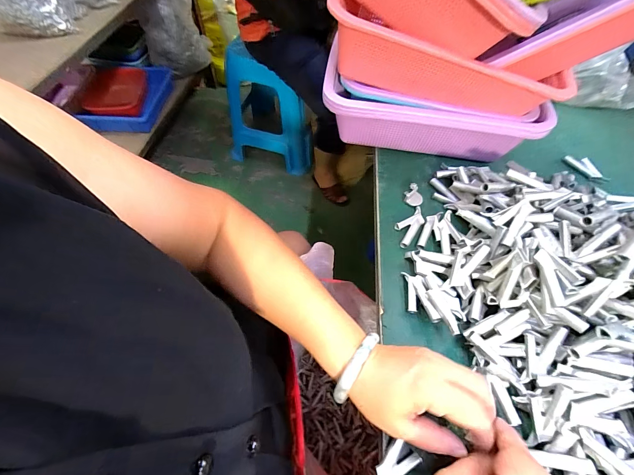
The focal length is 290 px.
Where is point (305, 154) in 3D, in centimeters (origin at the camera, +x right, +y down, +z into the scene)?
(-4.7, -36.8, 127.7)

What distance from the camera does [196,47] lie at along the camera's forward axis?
130.9 cm

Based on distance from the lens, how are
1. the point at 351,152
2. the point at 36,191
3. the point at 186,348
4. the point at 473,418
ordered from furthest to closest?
the point at 351,152
the point at 473,418
the point at 186,348
the point at 36,191

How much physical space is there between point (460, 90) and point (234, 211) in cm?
29.7

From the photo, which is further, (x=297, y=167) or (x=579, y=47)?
(x=297, y=167)

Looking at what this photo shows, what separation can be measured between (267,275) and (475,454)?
8.69 inches

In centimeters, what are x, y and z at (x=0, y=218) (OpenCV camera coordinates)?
(-13.2, -0.8, 12.3)

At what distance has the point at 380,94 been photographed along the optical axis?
1.198ft

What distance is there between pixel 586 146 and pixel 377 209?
1.329ft

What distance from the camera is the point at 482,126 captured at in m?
0.357

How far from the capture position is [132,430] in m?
0.132

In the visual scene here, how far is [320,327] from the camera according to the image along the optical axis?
0.264m

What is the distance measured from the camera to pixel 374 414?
230mm

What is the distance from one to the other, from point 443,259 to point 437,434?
0.168 meters

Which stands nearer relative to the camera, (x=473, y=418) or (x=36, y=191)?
(x=36, y=191)

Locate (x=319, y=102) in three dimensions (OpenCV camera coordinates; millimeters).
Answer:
(9, -466, 986)

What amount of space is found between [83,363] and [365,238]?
1144 mm

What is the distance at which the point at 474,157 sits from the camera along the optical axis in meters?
0.425

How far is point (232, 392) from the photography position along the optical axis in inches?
7.29

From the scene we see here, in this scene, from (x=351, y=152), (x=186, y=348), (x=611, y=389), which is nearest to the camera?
(x=186, y=348)

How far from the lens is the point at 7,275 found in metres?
0.120

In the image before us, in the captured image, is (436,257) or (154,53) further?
(154,53)

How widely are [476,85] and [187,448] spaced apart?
414 millimetres
